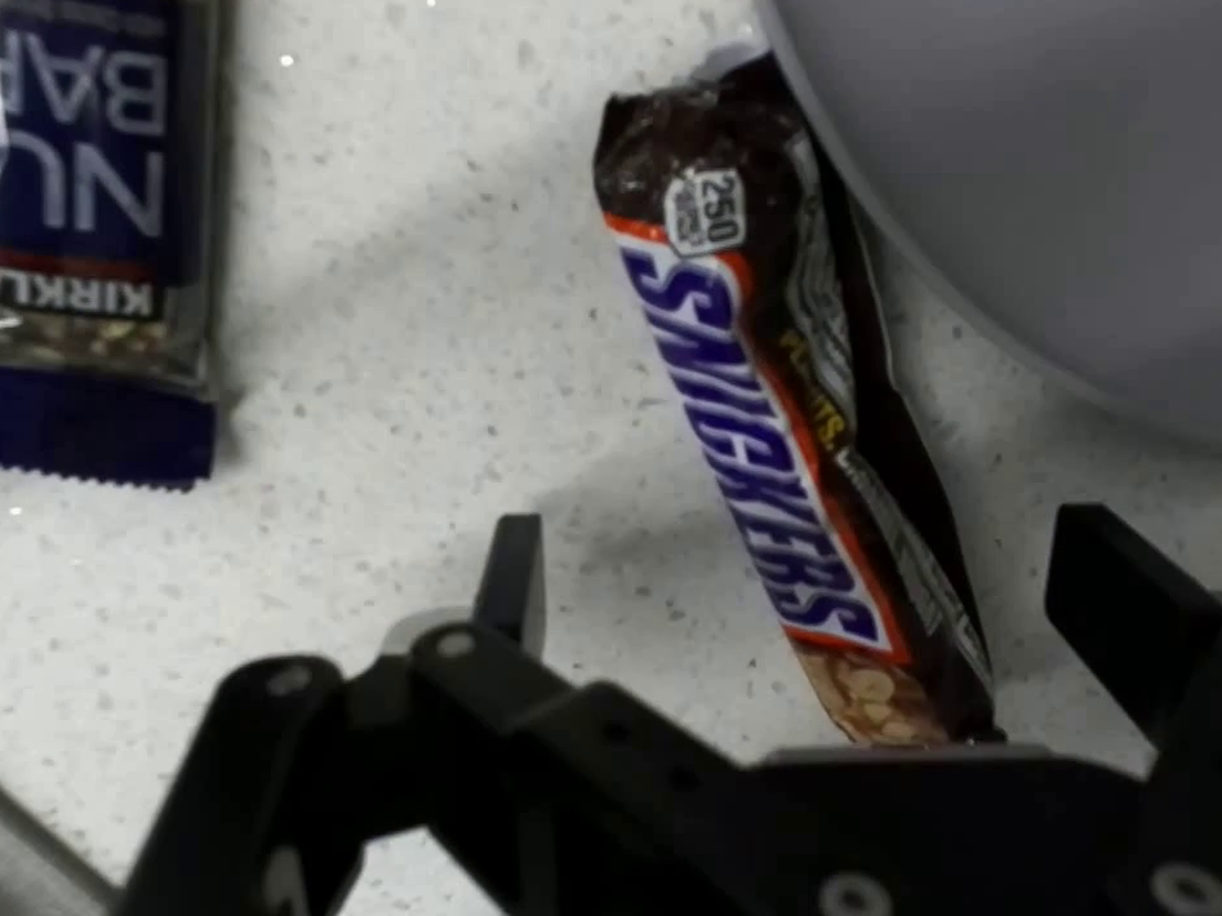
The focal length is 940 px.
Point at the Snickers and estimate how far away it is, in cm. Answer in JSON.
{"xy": [750, 432], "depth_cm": 14.4}
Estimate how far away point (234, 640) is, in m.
0.178
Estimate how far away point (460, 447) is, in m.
0.168
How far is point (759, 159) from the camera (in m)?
0.129
